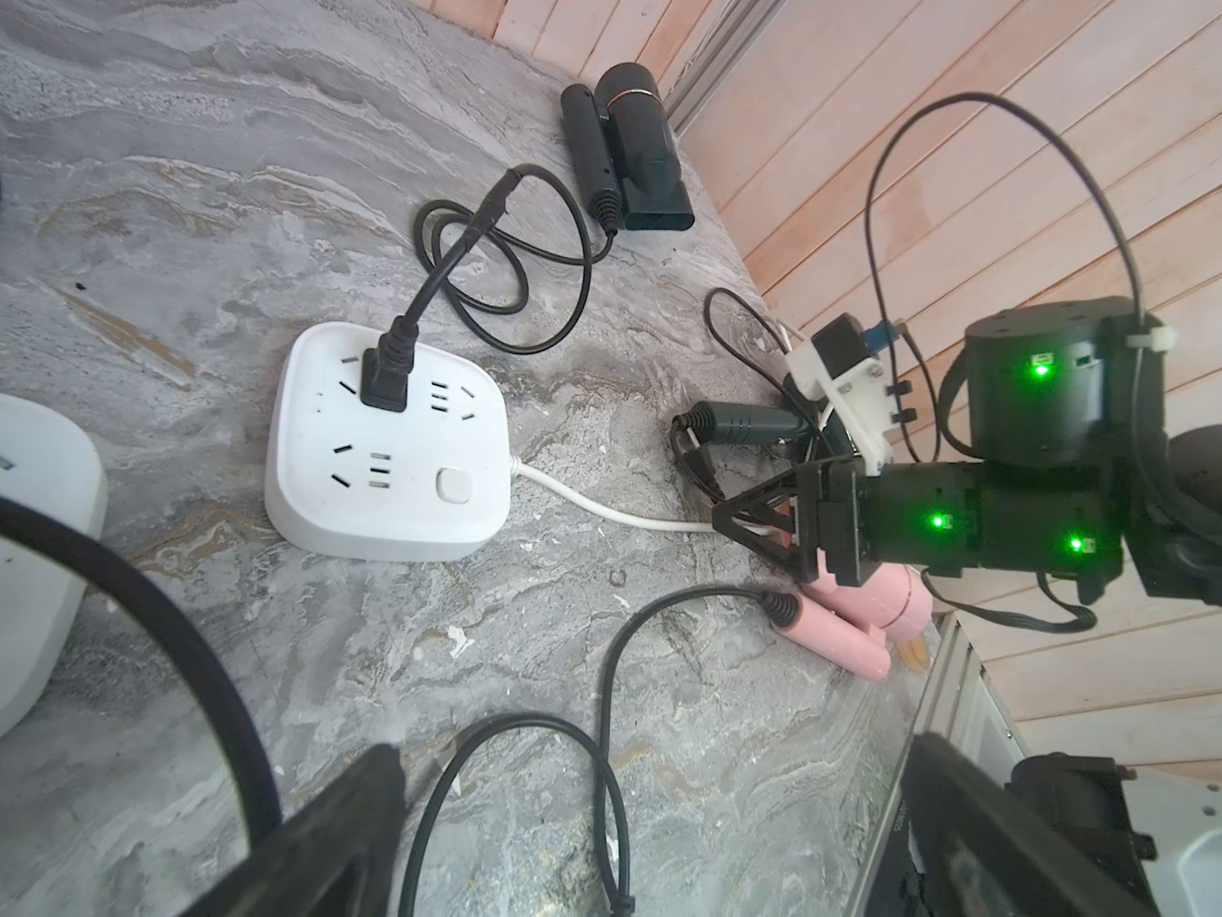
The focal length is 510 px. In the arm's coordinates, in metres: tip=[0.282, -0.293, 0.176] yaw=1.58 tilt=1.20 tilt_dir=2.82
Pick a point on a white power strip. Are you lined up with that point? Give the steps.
White power strip: pixel (386, 485)
Where the gripper would land if lowered straight down: (389, 812)
Gap right in the picture ≈ -0.040 m
Gap up in the picture ≈ 0.106 m
Picture right, in the arm's axes = (cos(yaw), sin(yaw)) = (cos(1.58), sin(1.58)) = (-0.009, 1.000)
Picture up, in the arm's axes = (-sin(yaw), cos(yaw)) = (-1.000, -0.009)
Move = gap right * picture right + gap up * picture up = -0.040 * (-0.009, 1.000) + 0.106 * (-1.000, -0.009) = (-0.106, -0.041) m
Goal = tip + move = (0.282, -0.293) + (-0.106, -0.041) = (0.176, -0.334) m
Length of the move = sqrt((-0.106)^2 + (-0.041)^2) = 0.114 m
Lined up (within 0.02 m)? 0.114 >= 0.02, so no
